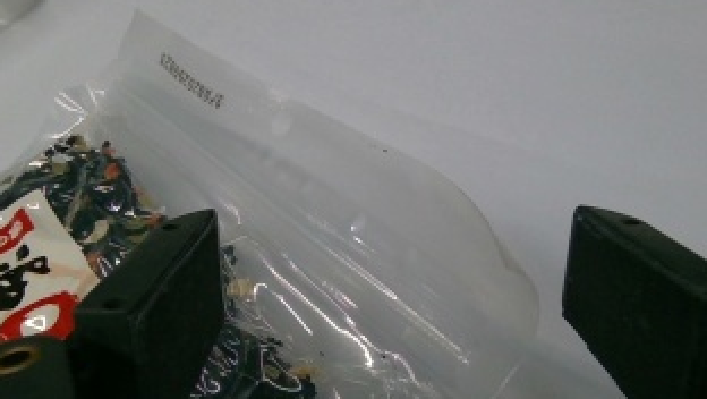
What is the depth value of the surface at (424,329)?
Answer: 0.124 m
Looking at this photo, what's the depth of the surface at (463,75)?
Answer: 0.180 m
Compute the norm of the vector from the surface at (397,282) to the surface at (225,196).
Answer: 0.067 m
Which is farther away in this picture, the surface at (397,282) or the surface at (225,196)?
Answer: the surface at (225,196)
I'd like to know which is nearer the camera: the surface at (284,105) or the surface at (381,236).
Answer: the surface at (381,236)
